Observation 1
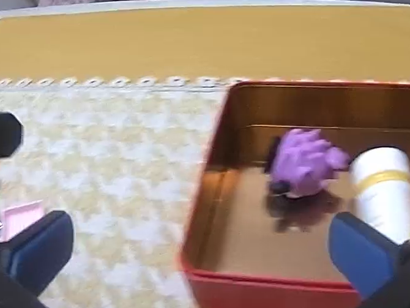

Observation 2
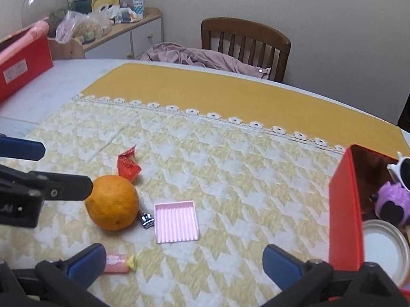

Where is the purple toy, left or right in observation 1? Right
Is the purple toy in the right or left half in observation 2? Right
